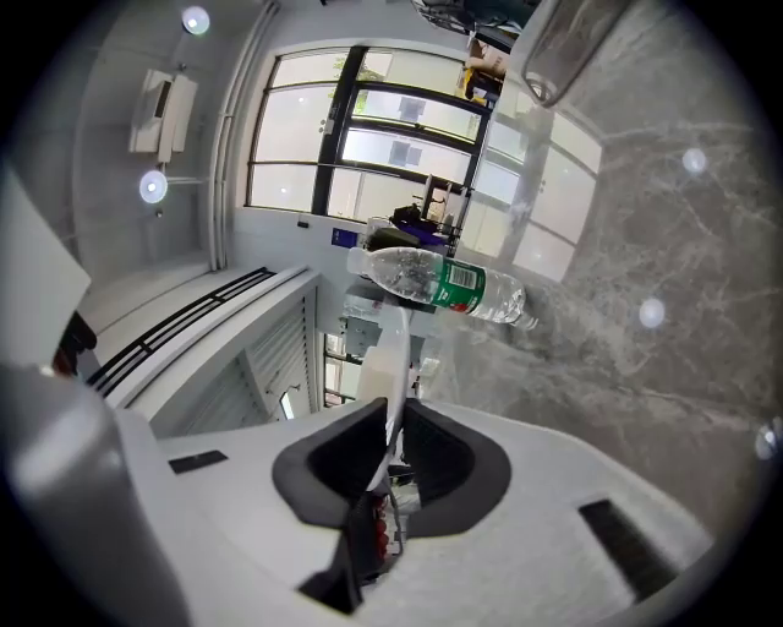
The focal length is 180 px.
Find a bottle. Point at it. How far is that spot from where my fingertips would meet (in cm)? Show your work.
Where the fingertips would meet: at (382, 398), depth ≈ 10.7 cm
Bottle: at (417, 274), depth ≈ 20.9 cm
Forward = object depth - fingertip depth = 20.9 - 10.7 = 10.2 cm
Right of the fingertips ≈ 3.4 cm
Down from the fingertips ≈ -9.5 cm
Distance = √(forward² + right² + down²) = √(10.2² + 3.4² + (-9.5)²) = 14.3 cm
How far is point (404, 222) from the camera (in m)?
2.801
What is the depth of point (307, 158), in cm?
280.4
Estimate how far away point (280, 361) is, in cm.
319.1
